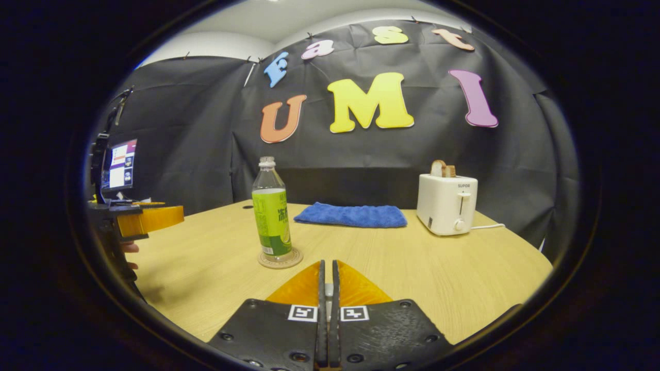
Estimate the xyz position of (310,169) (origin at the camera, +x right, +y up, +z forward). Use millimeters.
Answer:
(-98, 107, 736)

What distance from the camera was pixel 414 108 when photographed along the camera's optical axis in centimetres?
50.9

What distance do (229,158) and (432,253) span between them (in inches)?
48.79

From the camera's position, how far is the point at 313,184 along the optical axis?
73.9cm

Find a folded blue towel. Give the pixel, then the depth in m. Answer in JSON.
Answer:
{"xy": [351, 214], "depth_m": 0.537}

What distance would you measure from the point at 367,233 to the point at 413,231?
13.0 centimetres

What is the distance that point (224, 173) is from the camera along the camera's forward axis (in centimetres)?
95.1

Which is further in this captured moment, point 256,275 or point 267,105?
point 267,105

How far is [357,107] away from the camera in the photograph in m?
0.62

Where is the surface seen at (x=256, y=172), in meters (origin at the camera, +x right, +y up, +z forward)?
(-0.449, 0.118, 0.894)

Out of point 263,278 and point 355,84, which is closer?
point 263,278

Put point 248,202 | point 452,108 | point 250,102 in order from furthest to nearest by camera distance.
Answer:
1. point 250,102
2. point 248,202
3. point 452,108

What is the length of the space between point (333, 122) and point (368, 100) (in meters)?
0.20

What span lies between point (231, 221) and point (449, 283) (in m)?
0.64

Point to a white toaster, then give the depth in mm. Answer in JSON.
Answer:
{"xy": [447, 204], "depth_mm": 322}

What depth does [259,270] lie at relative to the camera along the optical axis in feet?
0.78

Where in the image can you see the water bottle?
(271,208)

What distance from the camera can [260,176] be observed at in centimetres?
26.4

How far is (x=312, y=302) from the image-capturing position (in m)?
0.07

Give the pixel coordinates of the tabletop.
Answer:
[464, 278]

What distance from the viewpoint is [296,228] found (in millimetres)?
469

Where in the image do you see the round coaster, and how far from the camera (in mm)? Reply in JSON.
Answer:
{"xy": [280, 264], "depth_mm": 264}
